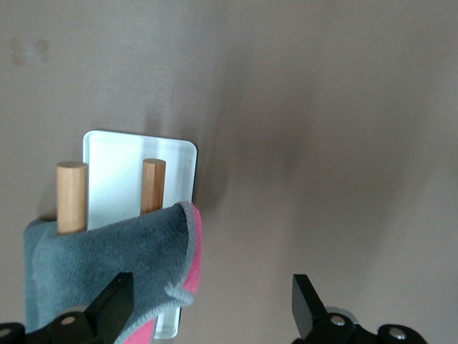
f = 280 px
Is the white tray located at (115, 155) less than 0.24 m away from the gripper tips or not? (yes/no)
yes
